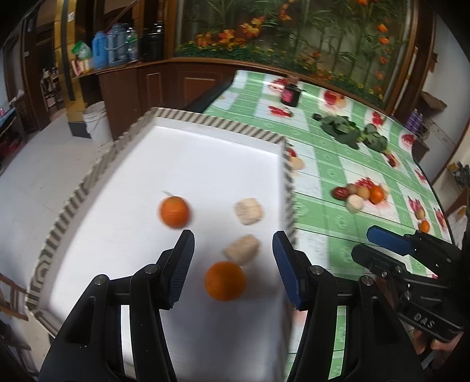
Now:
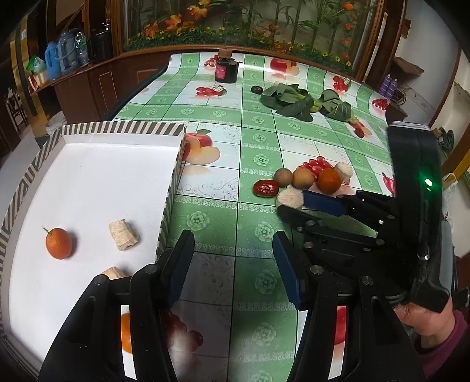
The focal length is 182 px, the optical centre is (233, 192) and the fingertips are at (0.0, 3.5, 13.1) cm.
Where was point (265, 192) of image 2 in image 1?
[341, 195]
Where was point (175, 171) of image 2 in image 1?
[281, 170]
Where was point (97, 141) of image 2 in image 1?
[196, 131]
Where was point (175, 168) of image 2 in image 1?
[281, 168]
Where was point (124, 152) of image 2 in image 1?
[225, 147]
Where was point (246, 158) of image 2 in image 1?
[322, 171]
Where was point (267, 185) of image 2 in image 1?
[343, 191]
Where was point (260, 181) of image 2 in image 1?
[337, 188]
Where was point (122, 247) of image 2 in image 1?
[249, 220]
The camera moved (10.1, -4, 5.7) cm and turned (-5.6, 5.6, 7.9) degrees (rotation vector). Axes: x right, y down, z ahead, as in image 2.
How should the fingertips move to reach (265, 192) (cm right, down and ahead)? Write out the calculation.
Same point in image 1: (341, 195)
Lens distortion: too large to triangulate
Depth by eye ≈ 19.4 cm
Right of the camera = (x - centre x) * depth / focal length = (265 - 233) * 19.4 / 182 = 3.4 cm
Down from the camera = (y - centre y) * depth / focal length = (192 - 192) * 19.4 / 182 = 0.0 cm
From the fingertips = (right, down, depth) - fingertips = (3.4, 0.0, 19.4) - (0.0, 3.5, 13.1) = (3.4, -3.5, 6.3) cm
Between the fingers? no
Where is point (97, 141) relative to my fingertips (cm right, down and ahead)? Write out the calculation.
Same point in image 1: (196, 131)
Lens distortion: too large to triangulate
Depth by eye ≈ 20.8 cm
Right of the camera ≈ -20.2 cm
Down from the camera ≈ -7.6 cm
From the fingertips = (right, down, depth) - fingertips = (-20.2, -7.6, 20.8) - (0.0, 3.5, 13.1) = (-20.2, -11.1, 7.7) cm
Between the fingers? no
